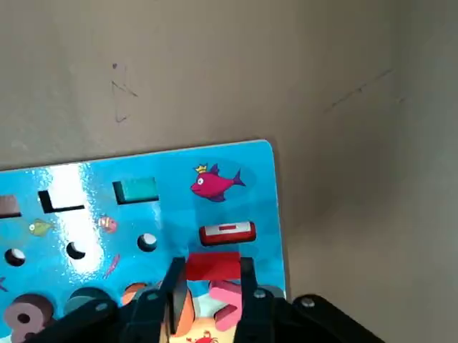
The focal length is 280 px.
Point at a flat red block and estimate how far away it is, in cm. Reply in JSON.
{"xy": [212, 266], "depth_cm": 15.5}
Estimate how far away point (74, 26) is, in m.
0.143
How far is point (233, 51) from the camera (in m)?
0.146
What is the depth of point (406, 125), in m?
0.155
